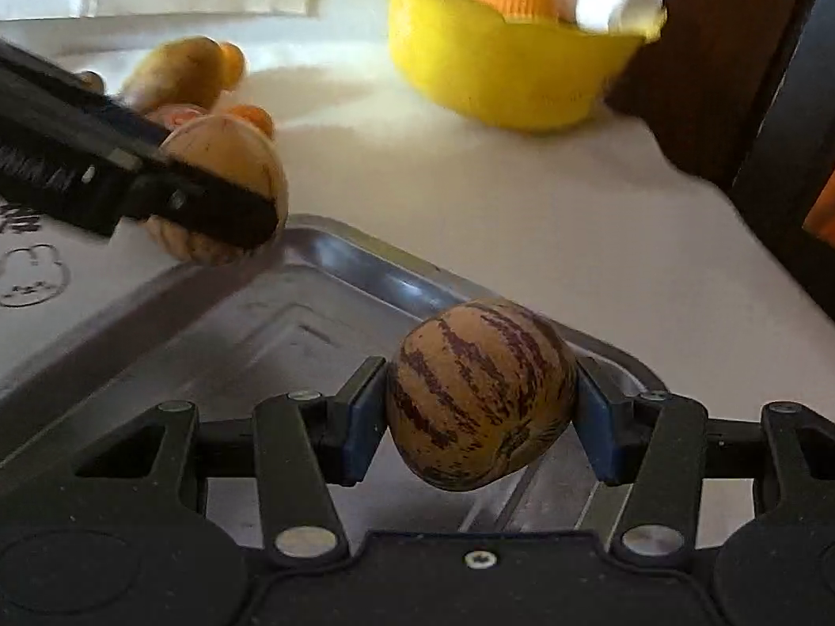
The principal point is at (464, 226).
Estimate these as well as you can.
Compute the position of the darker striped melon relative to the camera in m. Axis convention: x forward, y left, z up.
(0.118, 0.000, -0.033)
